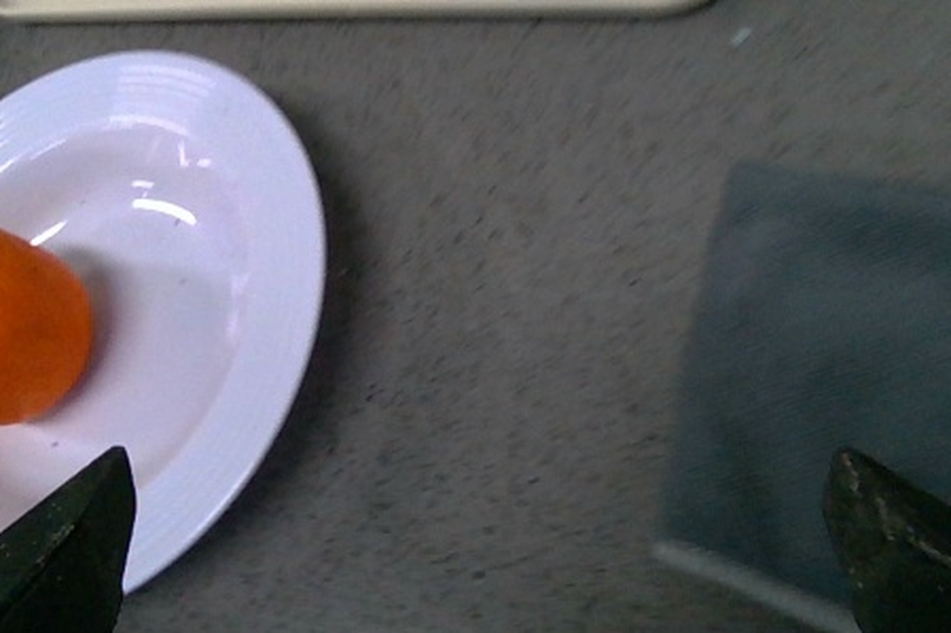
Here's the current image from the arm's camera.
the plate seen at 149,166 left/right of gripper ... Left.
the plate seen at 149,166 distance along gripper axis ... 25cm.
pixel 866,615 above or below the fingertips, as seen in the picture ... Below.
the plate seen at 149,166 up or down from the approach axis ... Down.
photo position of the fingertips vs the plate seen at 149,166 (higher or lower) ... Lower.
